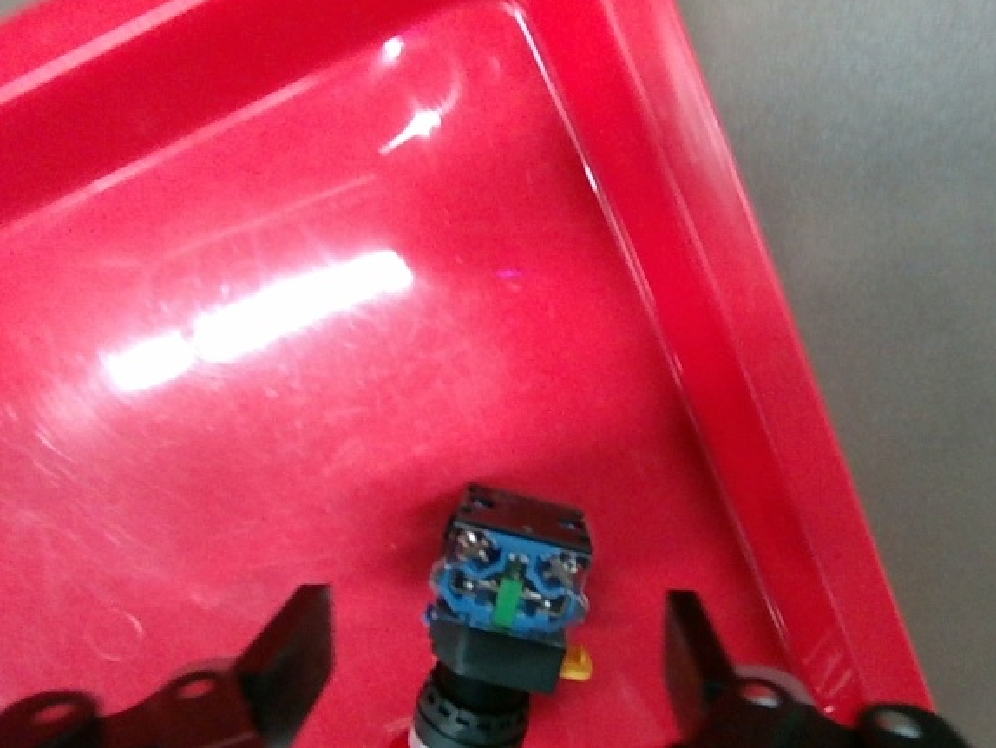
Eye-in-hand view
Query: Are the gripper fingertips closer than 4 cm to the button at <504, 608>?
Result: yes
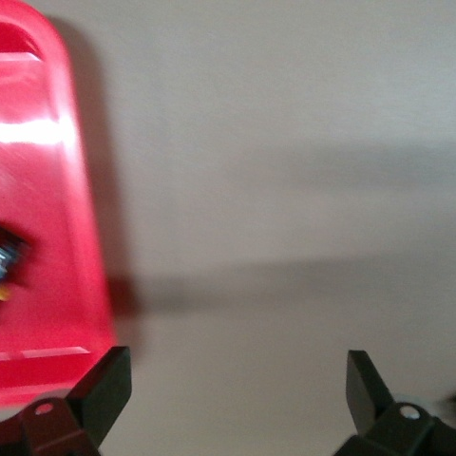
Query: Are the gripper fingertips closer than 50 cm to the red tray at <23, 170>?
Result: yes
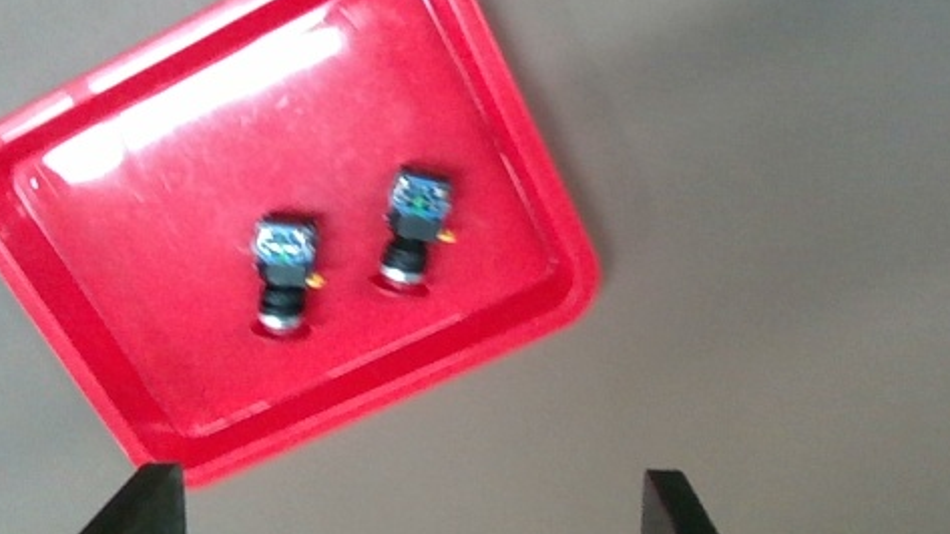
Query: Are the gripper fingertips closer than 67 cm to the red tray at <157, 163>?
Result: yes
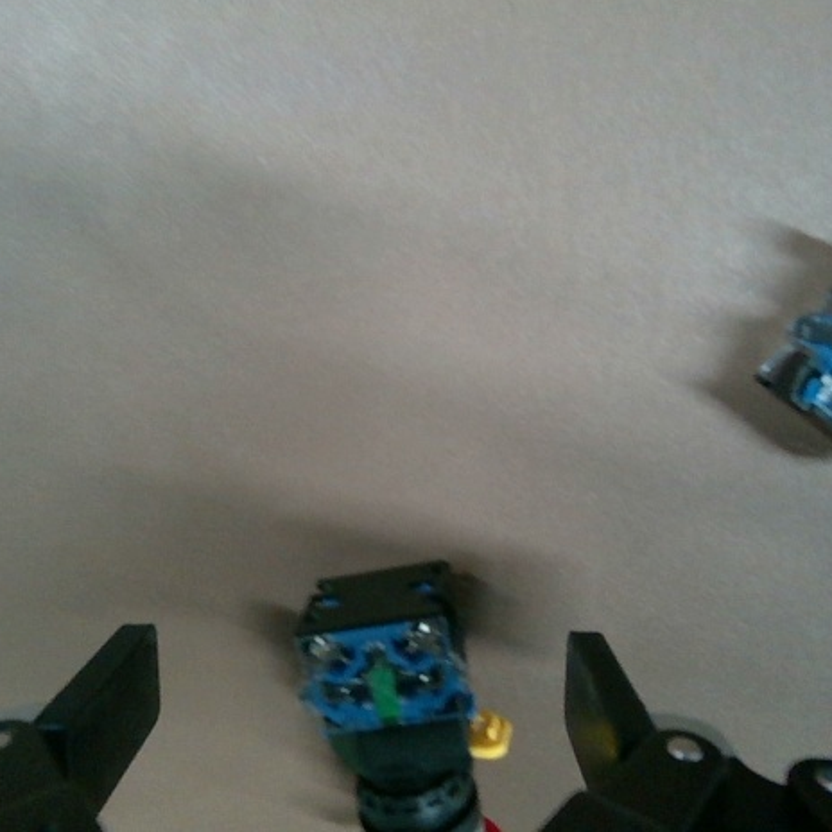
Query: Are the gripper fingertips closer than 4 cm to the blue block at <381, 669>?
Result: yes
